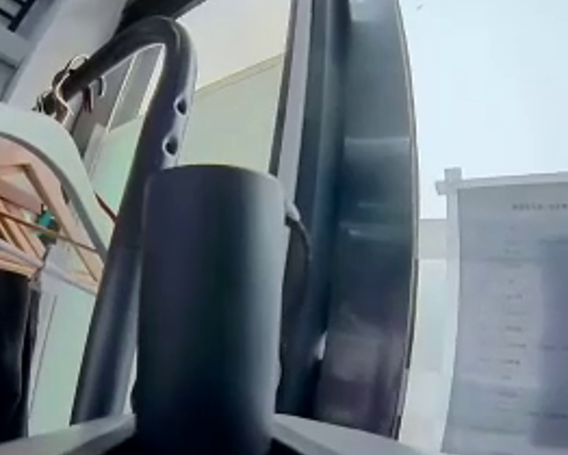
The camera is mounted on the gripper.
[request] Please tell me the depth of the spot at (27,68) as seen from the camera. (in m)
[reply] 0.865
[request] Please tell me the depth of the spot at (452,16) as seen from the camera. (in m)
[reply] 0.484
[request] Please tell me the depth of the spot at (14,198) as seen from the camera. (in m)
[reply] 0.401
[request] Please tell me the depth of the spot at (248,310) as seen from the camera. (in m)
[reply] 0.074
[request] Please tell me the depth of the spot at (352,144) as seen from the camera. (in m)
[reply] 0.467
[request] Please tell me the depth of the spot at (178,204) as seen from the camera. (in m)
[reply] 0.075
